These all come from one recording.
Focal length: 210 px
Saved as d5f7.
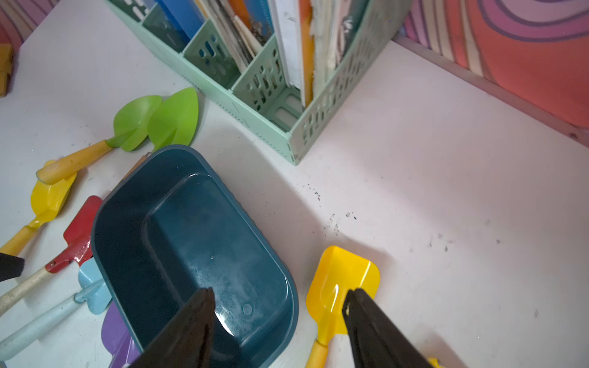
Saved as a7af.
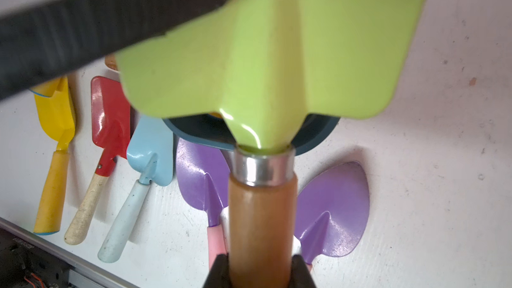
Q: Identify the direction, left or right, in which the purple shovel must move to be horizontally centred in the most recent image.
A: left
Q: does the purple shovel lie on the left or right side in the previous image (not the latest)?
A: left
